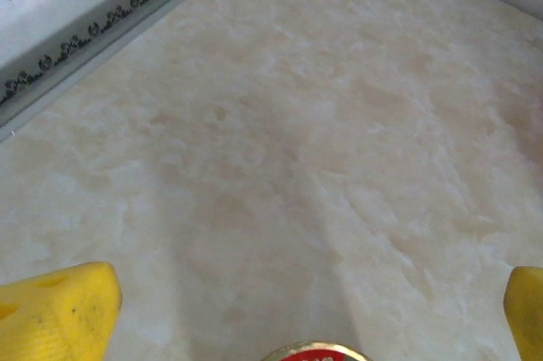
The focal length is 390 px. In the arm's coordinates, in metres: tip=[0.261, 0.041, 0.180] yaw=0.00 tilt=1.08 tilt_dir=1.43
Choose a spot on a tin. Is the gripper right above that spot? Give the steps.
Tin: at (303, 359)
Going straight down, the gripper lands at: (242, 357)
Offset right in the picture ≈ 0.028 m
Offset up in the picture ≈ -0.004 m
Picture right, in the arm's axes = (cos(yaw), sin(yaw)) = (cos(0.00), sin(0.00)) = (1.000, 0.000)
Picture up, in the arm's axes = (-sin(yaw), cos(yaw)) = (0.000, 1.000)
Move = offset right × picture right + offset up × picture up = 0.028 × (1.000, 0.000) + (-0.004) × (0.000, 1.000) = (0.028, -0.004) m
New position = tip + move = (0.261, 0.041) + (0.028, -0.004) = (0.289, 0.037) m
Length of the move = √(0.028² + (-0.004)²) = 0.028 m
Lined up (within 0.02 m)? 0.028 ≥ 0.02, so no
